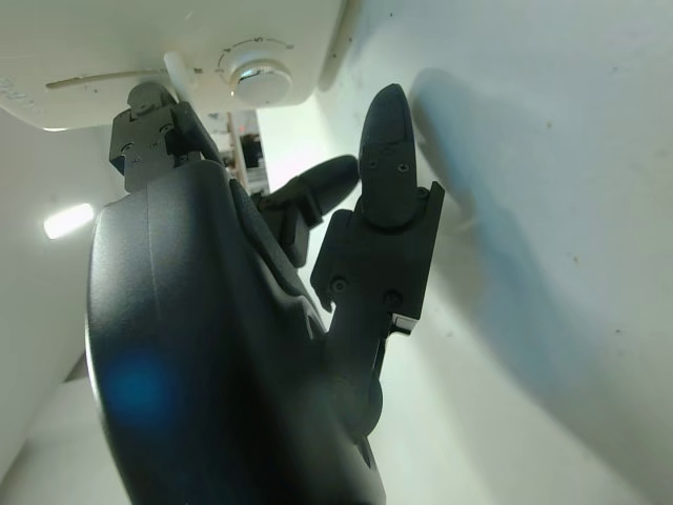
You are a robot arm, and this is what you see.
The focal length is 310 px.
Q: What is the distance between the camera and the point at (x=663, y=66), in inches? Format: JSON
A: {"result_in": 2.0}
